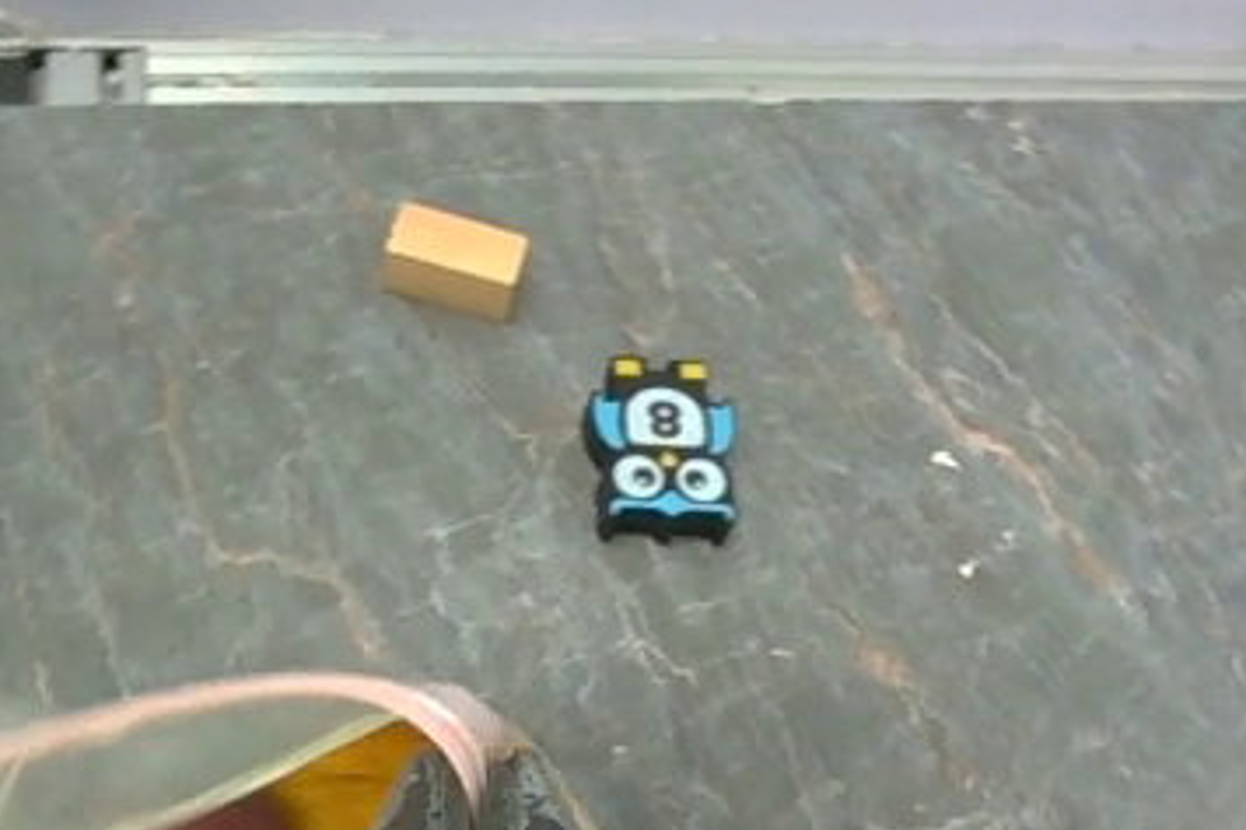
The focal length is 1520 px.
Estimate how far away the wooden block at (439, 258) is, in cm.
55.5
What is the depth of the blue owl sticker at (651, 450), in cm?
54.9
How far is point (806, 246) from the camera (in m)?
0.619
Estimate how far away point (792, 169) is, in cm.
63.6
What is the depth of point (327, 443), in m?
0.544
